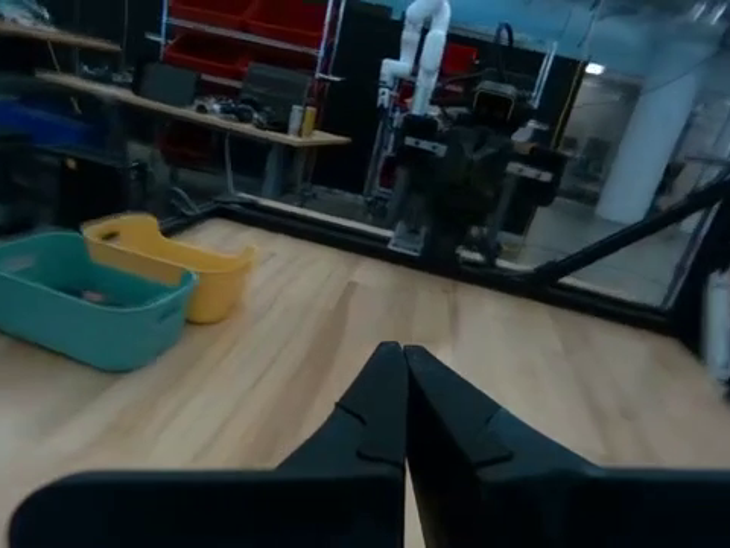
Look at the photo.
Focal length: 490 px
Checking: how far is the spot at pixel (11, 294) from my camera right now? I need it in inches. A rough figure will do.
About 14 in.
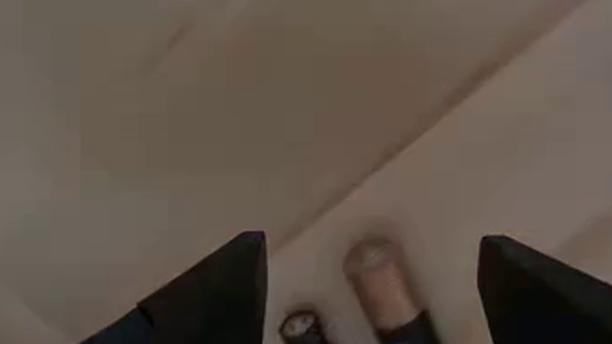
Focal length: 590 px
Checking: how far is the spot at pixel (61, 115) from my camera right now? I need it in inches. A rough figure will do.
About 5 in.
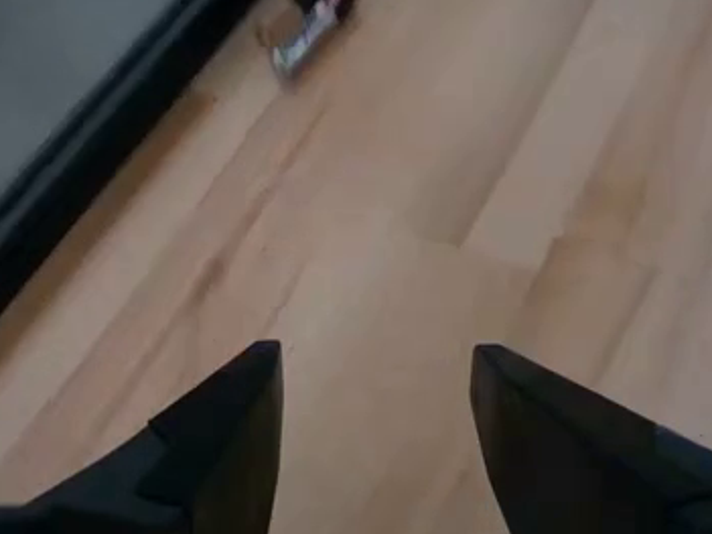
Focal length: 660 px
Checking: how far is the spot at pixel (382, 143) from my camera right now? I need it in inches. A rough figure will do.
About 9 in.
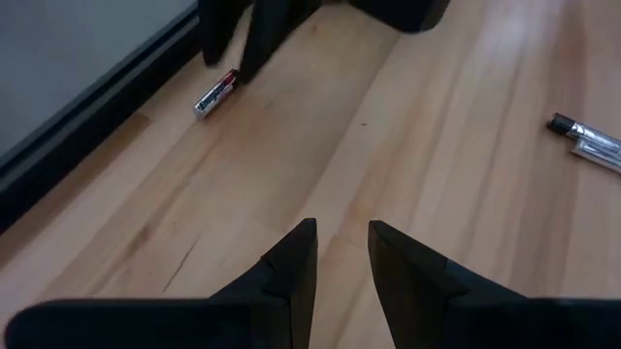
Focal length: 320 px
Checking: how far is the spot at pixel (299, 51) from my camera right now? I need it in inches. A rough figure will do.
About 10 in.
